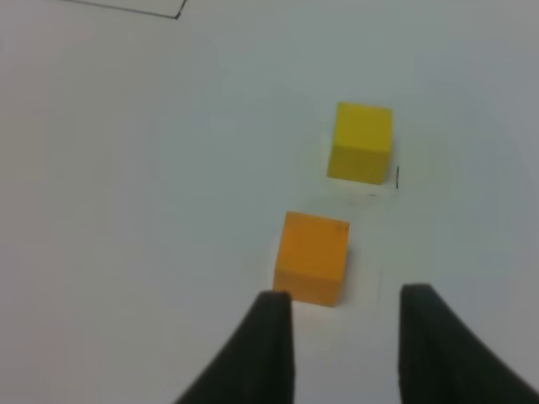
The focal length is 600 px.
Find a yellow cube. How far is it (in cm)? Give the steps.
Location: (360, 141)
Edges: (356, 180), (368, 106)
Size in pixels = sqrt((368 - 356)^2 + (180 - 106)^2) = 75 px
Actual size ≈ 5.4 cm
Distance from the camera = focal length * actual size / size in pixels = 600 * 5.4 / 75 = 43.2 cm
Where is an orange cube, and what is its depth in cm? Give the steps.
Location: (313, 258)
Edges: (304, 302), (320, 217)
Size in pixels = sqrt((320 - 304)^2 + (302 - 217)^2) = 86 px
Actual size ≈ 5.4 cm
Distance from the camera = focal length * actual size / size in pixels = 600 * 5.4 / 86 = 37.7 cm
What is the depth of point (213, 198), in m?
0.415
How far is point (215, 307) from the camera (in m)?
0.366
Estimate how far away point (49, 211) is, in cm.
39.2
